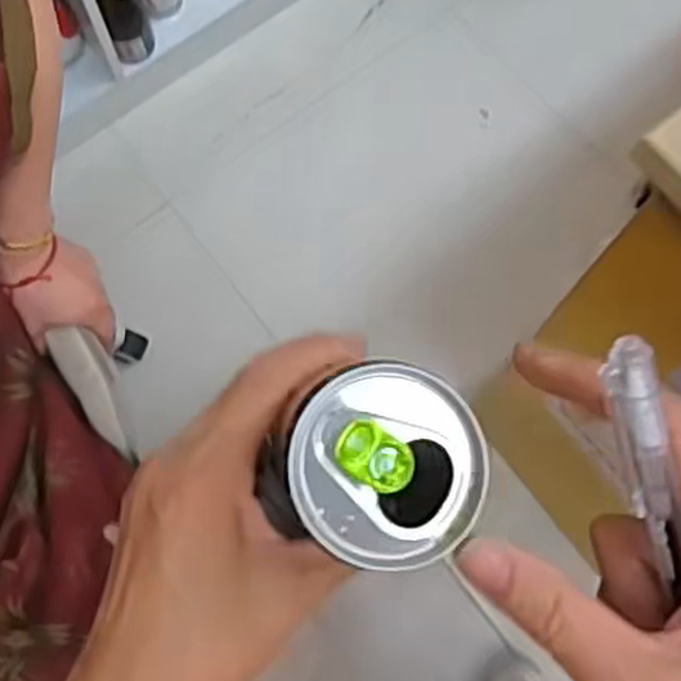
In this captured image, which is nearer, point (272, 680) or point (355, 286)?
point (272, 680)

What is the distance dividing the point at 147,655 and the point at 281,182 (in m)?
1.307

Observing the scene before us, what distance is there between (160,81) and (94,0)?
248mm

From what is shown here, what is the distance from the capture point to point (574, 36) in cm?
150.7

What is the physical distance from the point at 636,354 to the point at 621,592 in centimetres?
8.9

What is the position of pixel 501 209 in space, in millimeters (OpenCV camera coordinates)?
(277, -232, 1566)

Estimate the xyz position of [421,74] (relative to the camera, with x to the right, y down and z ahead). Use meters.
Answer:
(0.140, -0.464, 1.522)

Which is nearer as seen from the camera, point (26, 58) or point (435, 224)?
point (26, 58)

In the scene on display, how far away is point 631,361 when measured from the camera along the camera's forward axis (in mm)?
253

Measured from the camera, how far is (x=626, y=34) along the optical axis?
149.4 cm

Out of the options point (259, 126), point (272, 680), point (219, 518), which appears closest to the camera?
point (219, 518)

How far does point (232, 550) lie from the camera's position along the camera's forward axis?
0.312m

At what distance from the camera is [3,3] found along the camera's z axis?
535 millimetres

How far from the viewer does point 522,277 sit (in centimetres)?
159.6

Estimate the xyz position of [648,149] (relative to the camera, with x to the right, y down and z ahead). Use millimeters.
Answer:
(175, -110, 516)

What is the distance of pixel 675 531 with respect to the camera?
0.274 metres

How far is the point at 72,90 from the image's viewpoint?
51.11 inches

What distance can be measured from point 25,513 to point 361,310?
3.152ft

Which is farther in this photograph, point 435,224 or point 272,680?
point 435,224

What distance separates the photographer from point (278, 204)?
1560 millimetres

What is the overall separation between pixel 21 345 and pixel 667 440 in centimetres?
56.3

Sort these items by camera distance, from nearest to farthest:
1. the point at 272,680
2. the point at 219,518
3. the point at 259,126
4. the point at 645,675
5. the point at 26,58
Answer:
the point at 645,675 → the point at 219,518 → the point at 272,680 → the point at 26,58 → the point at 259,126
